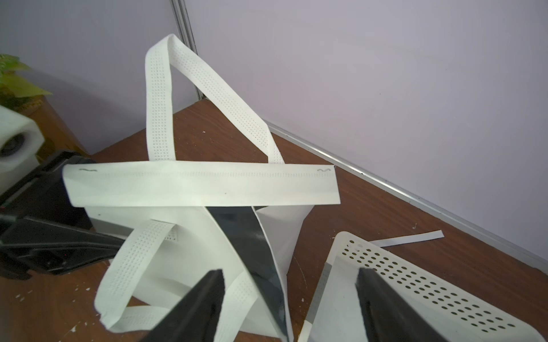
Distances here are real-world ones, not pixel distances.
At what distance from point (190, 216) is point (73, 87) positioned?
61.6 centimetres

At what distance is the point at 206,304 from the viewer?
74 millimetres

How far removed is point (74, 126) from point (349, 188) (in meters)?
0.778

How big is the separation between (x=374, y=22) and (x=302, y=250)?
0.425 m

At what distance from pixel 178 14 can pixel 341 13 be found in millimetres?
529

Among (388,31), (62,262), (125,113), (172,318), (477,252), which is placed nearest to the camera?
(172,318)

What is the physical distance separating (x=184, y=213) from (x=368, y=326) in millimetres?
155

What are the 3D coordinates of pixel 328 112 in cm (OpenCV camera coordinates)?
(12.7, -14.2, 49.2)

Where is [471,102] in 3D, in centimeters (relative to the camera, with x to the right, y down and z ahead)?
(31.9, -10.7, 31.8)

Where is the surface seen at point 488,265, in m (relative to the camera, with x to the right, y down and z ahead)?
(0.438, 0.183, 0.401)

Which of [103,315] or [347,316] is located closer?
[103,315]

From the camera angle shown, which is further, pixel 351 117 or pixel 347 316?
pixel 351 117

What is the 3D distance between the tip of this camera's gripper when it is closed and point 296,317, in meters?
0.298

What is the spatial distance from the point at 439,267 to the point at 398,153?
234mm

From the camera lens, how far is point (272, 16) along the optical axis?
44.9 centimetres

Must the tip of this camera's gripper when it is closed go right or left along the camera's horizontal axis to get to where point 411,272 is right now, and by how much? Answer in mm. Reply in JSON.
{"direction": "right", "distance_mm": 208}

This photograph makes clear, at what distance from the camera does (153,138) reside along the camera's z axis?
0.175 meters

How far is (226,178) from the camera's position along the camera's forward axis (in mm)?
163

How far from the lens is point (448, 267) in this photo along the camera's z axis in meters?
0.395

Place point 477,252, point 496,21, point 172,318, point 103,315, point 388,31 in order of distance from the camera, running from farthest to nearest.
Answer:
point 477,252, point 388,31, point 496,21, point 103,315, point 172,318

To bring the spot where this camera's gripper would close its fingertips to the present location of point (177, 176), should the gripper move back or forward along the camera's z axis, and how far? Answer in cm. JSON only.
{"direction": "forward", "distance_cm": 6.8}

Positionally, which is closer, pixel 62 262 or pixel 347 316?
pixel 62 262

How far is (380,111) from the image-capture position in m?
0.416

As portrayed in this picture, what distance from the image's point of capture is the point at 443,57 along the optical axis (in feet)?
1.019

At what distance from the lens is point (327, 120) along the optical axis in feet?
1.664

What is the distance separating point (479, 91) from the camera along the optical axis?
0.999ft

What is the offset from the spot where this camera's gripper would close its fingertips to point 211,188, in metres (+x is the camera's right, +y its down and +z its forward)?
(-0.063, -0.038, 0.068)
